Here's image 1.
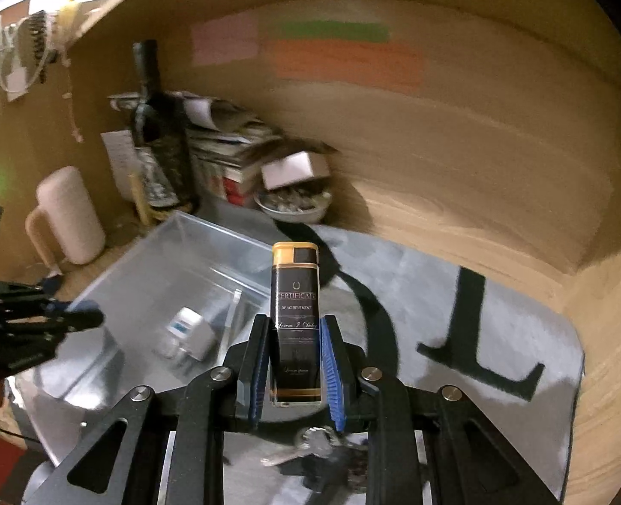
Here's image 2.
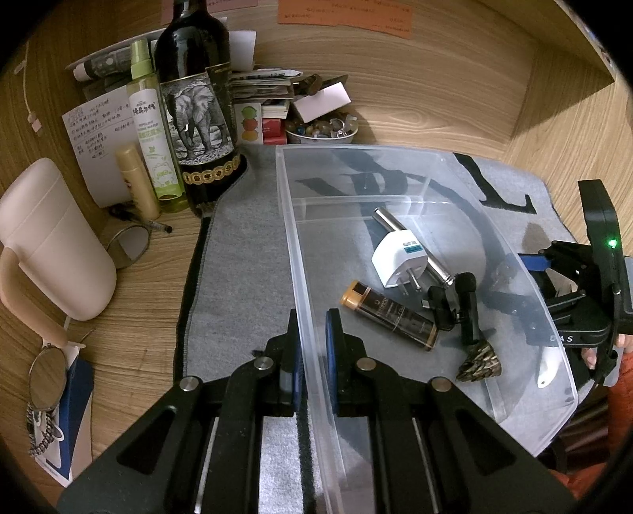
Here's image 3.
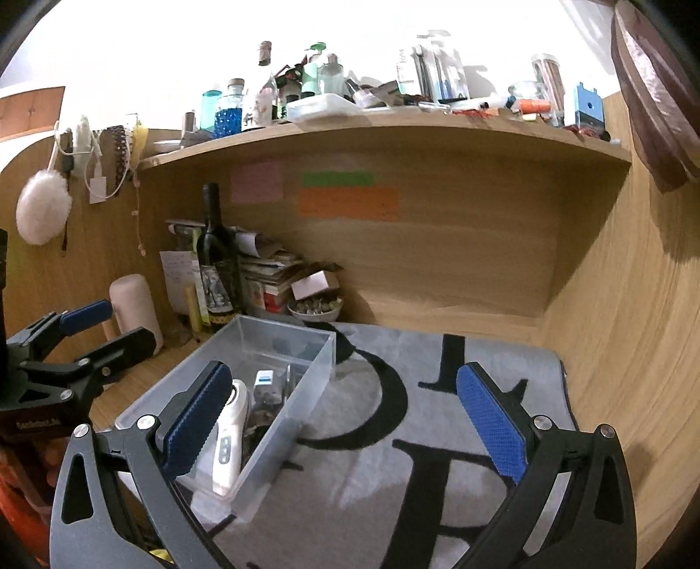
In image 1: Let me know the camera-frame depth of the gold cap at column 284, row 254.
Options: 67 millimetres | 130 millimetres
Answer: 130 millimetres
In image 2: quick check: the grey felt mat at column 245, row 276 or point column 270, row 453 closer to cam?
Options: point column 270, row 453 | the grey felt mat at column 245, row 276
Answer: point column 270, row 453
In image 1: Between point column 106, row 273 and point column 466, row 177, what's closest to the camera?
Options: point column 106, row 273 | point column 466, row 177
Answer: point column 106, row 273
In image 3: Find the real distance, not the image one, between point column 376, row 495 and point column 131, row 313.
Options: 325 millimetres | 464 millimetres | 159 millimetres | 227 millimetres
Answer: 464 millimetres
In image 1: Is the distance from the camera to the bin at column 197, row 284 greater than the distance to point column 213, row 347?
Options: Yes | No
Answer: Yes
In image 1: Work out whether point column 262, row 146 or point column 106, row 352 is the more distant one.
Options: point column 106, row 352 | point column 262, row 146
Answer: point column 262, row 146
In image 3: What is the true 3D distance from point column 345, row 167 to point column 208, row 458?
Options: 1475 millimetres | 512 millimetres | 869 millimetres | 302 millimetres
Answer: 512 millimetres
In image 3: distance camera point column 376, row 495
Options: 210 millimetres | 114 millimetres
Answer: 210 millimetres
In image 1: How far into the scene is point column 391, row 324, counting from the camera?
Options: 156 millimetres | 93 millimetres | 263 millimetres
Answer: 263 millimetres
